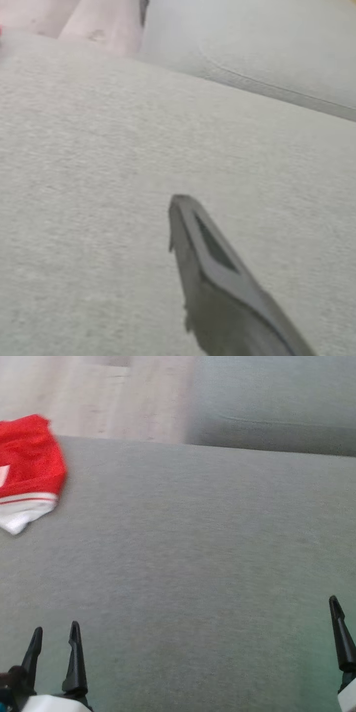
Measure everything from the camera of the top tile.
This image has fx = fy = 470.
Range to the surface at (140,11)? 193.9 centimeters.
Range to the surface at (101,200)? 25.3 centimeters.
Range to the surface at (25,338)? 17.9 centimeters.
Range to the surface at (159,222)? 25.6 centimeters.
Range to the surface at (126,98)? 36.5 centimeters.
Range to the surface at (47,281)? 20.2 centimeters.
